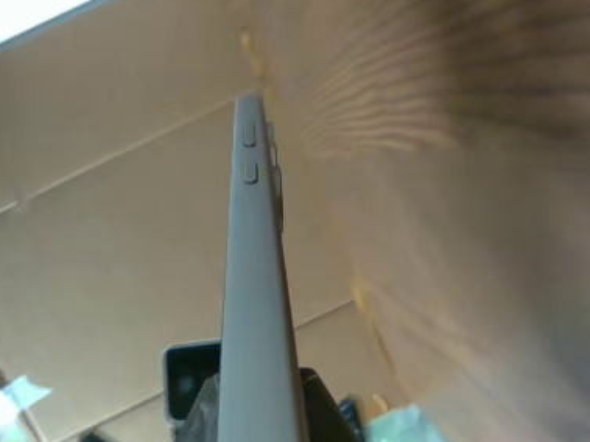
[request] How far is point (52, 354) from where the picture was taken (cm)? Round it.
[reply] That's 77cm.
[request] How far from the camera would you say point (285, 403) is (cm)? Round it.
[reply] Roughly 7cm.
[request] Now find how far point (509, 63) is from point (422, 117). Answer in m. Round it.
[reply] approx 0.11m
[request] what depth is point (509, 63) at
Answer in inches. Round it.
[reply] Roughly 9in.
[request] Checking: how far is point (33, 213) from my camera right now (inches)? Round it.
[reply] Estimated at 29in.
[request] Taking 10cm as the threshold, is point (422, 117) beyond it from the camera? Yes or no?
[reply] Yes.
